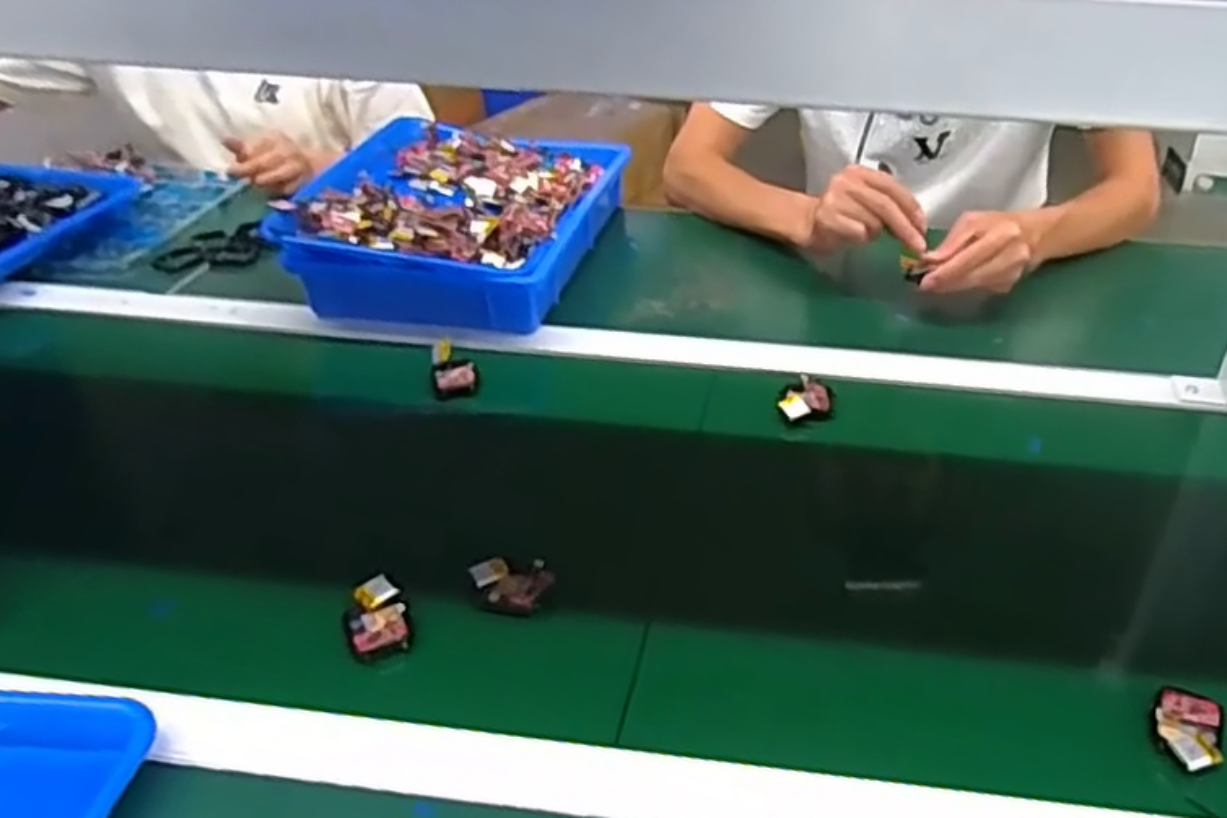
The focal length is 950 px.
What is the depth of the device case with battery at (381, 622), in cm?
59.8
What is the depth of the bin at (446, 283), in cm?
99.5
